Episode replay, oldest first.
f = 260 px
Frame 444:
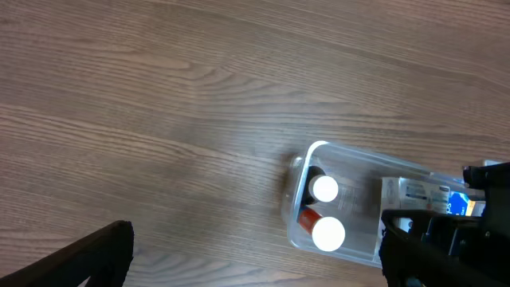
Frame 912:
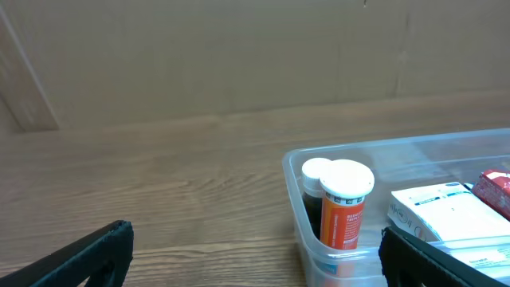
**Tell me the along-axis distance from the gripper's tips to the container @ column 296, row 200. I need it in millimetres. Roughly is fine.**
95

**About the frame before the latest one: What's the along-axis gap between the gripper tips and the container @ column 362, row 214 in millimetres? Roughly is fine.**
252

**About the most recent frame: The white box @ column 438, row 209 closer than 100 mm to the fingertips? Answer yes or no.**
No

